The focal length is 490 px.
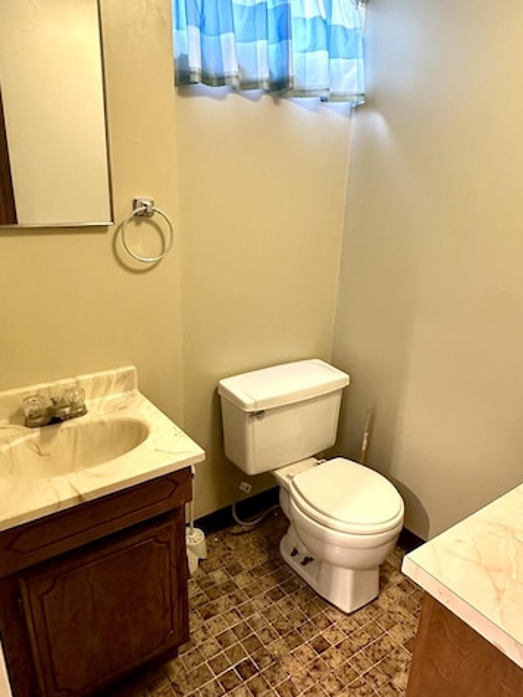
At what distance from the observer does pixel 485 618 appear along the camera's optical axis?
0.70 m

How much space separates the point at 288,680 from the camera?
157 centimetres

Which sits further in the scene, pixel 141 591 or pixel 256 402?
pixel 256 402

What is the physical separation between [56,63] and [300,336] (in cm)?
133

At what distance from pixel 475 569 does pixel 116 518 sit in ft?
2.73

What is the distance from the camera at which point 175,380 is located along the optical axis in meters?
1.76

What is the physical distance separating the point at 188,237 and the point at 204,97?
0.46m

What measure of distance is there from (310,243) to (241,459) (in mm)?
936

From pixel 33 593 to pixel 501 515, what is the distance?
1046mm

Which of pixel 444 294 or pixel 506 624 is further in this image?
pixel 444 294

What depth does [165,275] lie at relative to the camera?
164cm

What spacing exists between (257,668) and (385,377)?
117 centimetres

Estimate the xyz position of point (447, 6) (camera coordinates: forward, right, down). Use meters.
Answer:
(1.60, 0.61, -1.12)

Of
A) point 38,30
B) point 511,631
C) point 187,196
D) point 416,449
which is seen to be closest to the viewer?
point 511,631

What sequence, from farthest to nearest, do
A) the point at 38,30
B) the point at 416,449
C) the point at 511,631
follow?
the point at 416,449, the point at 38,30, the point at 511,631

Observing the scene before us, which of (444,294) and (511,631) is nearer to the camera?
(511,631)

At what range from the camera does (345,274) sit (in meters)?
2.18

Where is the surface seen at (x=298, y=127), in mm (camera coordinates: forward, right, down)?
(1883, 146, -846)

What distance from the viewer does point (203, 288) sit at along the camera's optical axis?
6.08 feet

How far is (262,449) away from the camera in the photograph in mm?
1934

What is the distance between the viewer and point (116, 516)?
4.03ft

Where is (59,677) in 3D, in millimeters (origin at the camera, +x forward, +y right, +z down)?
(1282, -518, 845)

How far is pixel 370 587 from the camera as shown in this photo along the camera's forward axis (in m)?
1.85
